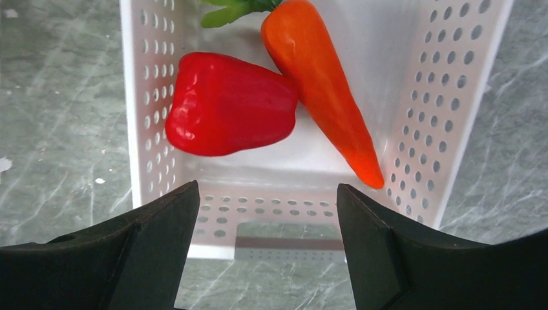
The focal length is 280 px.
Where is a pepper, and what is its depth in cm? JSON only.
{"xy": [231, 116], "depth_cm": 17.9}
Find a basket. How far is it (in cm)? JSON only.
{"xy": [417, 45], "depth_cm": 22.2}
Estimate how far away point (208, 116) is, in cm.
17.5
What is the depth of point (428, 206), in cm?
20.2
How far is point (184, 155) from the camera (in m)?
0.25
